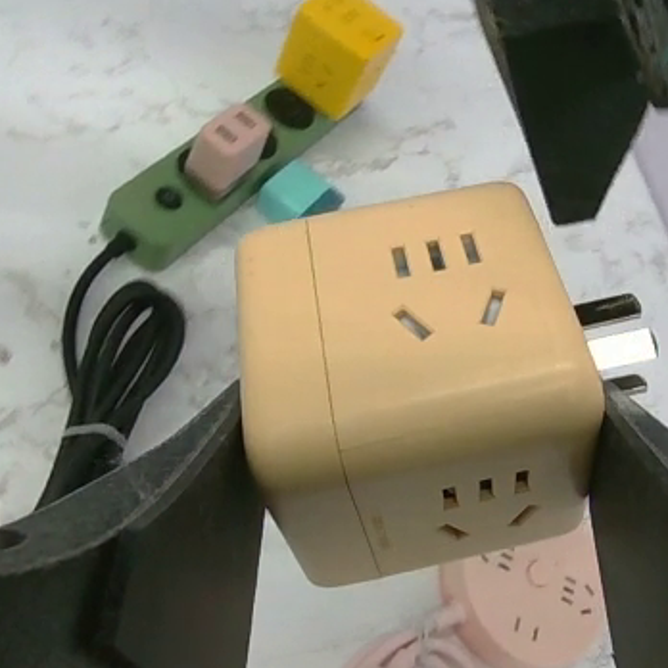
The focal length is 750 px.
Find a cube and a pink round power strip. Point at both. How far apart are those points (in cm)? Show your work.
Cube: pixel (340, 41), depth ≈ 49.3 cm
Pink round power strip: pixel (532, 597), depth ≈ 42.8 cm
Difference across the image ≈ 36.0 cm
Depth difference = 49.3 - 42.8 = 6.5 cm
Straight-line distance = √(difference across the image² + depth difference²) = √(36.0² + 6.5²) = 36.6 cm
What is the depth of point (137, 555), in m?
0.08
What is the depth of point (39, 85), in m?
0.47
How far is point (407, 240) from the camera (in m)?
0.14
